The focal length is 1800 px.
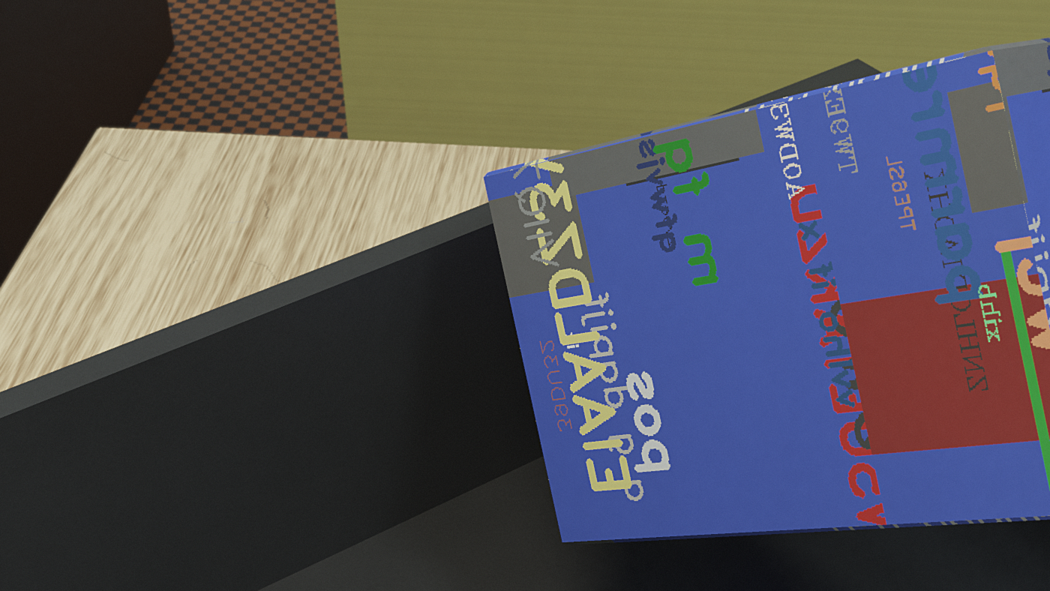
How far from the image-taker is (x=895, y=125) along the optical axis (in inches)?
11.58

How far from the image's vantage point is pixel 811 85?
0.426 meters

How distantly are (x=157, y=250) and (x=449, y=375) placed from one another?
0.473 feet

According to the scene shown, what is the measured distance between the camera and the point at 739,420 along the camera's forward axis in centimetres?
32.5

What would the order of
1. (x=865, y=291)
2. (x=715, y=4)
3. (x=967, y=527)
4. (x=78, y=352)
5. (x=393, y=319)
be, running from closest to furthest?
(x=865, y=291), (x=393, y=319), (x=967, y=527), (x=78, y=352), (x=715, y=4)

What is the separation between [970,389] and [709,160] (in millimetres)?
62

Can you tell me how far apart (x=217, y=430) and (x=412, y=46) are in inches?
23.25

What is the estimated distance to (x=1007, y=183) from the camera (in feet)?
0.928

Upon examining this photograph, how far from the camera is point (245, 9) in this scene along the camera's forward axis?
2.593m

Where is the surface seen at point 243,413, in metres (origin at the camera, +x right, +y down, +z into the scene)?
(-0.058, 0.024, 0.369)

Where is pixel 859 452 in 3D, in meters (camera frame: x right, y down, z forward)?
(0.058, 0.027, 0.309)

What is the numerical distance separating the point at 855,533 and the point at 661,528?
83 mm

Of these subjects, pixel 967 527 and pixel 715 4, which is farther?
pixel 715 4

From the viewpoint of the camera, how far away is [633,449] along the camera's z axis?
1.124 ft

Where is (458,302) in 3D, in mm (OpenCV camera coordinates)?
(-14, 2, 389)

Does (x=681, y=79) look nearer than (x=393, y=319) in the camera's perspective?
No

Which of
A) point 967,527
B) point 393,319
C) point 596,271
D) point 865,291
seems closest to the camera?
point 865,291

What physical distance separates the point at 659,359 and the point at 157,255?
0.216m

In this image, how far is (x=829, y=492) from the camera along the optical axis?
31.5 cm

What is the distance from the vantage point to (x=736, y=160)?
1.037 feet

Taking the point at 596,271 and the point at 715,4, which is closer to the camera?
the point at 596,271

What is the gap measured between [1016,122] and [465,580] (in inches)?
6.76

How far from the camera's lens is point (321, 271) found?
37.0 cm
